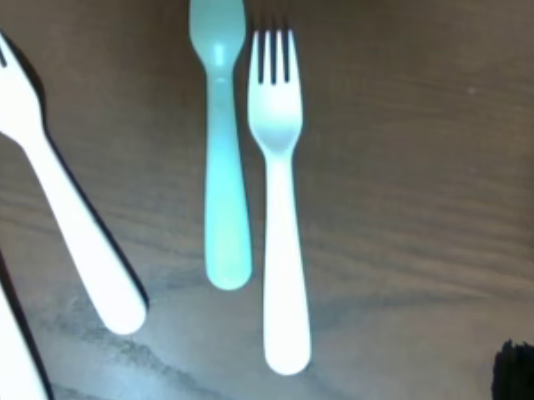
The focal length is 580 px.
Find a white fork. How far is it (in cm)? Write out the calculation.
Position in the image: (275, 75)
Edges: (273, 55), (285, 373)
Size in pixels = sqrt((285 - 273)^2 + (373 - 55)^2) = 318 px
Physical size ≈ 15.3 cm
Depth = focal length * physical size / size in pixels = 580 * 15.3 / 318 = 27.9 cm
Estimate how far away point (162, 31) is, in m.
0.277
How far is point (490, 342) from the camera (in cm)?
28.1
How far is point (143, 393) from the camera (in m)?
0.280
